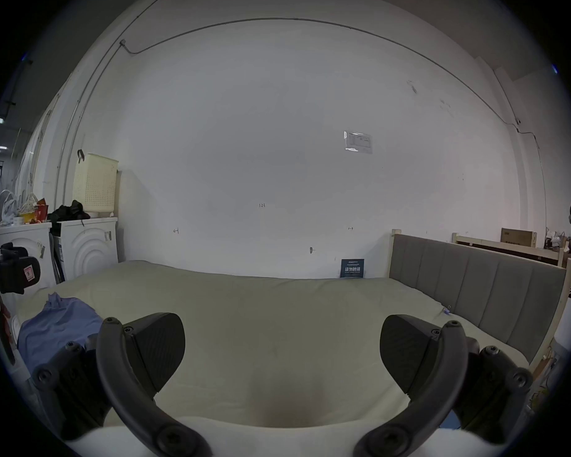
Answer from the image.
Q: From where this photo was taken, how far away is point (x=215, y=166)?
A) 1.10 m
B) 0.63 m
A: A
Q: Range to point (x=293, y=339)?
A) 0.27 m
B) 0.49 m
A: B
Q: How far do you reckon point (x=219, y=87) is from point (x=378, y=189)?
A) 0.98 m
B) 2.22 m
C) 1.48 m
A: C
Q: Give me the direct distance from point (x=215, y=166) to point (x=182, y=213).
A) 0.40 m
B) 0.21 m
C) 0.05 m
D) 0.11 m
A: A
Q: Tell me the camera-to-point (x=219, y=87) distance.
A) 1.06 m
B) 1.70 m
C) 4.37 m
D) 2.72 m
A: A
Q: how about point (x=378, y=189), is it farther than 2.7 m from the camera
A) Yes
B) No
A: B
